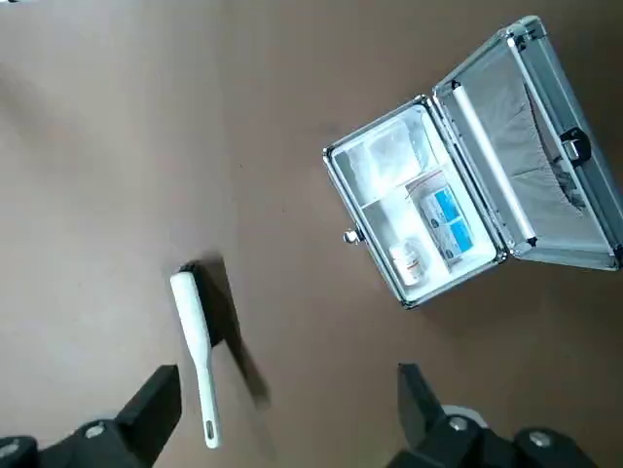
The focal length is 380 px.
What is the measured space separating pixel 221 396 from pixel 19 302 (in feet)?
1.282

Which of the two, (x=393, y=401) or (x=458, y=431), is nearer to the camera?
(x=458, y=431)

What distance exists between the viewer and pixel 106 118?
62.0 centimetres

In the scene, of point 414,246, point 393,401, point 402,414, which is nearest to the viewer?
point 402,414

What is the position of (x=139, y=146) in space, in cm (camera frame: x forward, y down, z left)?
(62.3, -14.8, 28.7)

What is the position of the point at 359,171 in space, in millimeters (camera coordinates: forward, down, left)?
(515, -88, -64)

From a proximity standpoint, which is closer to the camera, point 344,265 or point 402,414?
point 402,414

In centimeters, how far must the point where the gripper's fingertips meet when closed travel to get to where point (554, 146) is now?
35.8

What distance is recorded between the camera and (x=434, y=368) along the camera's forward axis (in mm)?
642

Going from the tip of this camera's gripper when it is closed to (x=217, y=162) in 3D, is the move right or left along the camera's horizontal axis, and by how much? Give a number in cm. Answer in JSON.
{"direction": "left", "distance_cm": 14.8}

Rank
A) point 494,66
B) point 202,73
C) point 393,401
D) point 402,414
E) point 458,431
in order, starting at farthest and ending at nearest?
point 393,401 > point 202,73 > point 494,66 > point 402,414 > point 458,431

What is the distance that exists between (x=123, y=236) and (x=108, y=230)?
2.7 centimetres

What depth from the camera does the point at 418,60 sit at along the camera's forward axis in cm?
59.4

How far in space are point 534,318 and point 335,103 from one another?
0.486 m

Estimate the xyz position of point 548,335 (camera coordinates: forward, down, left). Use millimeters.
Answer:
(630, 169, -397)

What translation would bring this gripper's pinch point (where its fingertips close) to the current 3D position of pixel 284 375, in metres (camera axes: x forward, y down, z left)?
(0.499, 0.189, 0.040)

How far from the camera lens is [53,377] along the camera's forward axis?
0.670 meters

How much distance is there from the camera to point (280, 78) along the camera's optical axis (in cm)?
60.4

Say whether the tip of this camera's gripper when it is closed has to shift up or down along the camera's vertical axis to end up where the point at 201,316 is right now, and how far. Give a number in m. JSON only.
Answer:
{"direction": "down", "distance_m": 0.076}

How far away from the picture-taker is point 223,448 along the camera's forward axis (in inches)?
26.49

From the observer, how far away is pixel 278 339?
64.8cm

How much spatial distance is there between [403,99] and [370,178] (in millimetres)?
174

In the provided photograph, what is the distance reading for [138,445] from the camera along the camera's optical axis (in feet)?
0.358

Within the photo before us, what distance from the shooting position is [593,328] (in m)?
0.626

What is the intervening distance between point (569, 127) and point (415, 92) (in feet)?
0.981

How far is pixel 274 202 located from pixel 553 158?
0.393 metres
